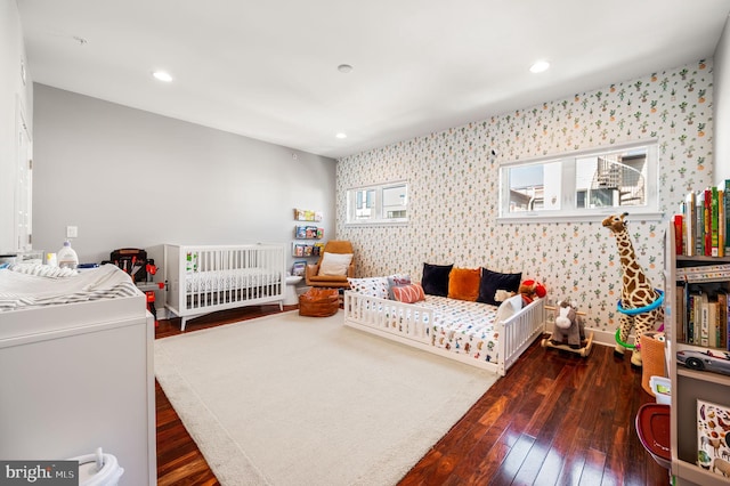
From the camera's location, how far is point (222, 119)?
3764 millimetres

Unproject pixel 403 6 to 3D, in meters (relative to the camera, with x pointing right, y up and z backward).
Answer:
(0.24, 1.46, -1.89)

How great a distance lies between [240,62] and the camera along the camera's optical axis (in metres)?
2.53

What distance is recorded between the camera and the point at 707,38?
7.09 feet

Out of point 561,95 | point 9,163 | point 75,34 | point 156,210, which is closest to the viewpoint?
point 9,163

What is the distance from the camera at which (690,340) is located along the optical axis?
4.16 feet

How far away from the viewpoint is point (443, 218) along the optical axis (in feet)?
13.4

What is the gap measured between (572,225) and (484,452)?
2484mm

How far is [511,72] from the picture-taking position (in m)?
2.62

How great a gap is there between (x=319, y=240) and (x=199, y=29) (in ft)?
11.9

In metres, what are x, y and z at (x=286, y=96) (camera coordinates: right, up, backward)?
(-0.80, 1.50, -3.13)

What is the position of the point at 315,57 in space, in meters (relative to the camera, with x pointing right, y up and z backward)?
(-0.40, 1.48, -2.45)

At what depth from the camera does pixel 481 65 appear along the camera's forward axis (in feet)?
8.29

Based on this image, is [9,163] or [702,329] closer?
[702,329]

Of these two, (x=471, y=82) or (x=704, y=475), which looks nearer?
(x=704, y=475)

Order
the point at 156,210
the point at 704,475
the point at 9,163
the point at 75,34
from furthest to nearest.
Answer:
1. the point at 156,210
2. the point at 75,34
3. the point at 9,163
4. the point at 704,475

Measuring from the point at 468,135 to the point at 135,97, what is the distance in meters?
3.76

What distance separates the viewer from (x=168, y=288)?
3.61 metres

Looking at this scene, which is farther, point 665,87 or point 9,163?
point 665,87

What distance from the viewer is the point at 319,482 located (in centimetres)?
129

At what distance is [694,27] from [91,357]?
3679mm

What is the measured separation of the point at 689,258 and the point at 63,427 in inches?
88.2

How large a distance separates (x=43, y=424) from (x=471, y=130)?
163 inches
